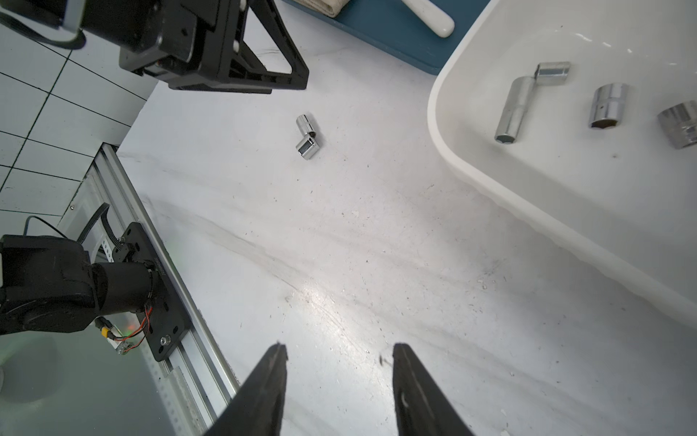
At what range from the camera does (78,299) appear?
10.27 inches

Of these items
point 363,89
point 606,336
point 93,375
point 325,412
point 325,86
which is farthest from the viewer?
point 93,375

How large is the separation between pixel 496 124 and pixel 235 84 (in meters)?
0.213

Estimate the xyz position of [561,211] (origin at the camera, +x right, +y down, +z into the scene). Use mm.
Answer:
(172, -5, 189)

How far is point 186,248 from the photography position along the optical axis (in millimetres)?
345

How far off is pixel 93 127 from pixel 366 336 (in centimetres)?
56.8

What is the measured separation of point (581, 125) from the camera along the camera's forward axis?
0.192m

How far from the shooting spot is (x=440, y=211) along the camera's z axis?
0.224m

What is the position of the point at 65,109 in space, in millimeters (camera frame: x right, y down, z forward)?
(-449, -165, 397)

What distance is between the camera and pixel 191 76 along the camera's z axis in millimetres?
131

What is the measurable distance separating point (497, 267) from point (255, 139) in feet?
1.005

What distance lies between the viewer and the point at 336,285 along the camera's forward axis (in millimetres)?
252

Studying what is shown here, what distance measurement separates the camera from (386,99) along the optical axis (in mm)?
262

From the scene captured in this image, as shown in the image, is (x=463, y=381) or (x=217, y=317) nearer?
(x=463, y=381)

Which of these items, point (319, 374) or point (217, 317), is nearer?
point (319, 374)

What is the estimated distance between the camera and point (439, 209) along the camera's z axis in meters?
0.225

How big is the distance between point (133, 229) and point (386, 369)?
0.409 meters
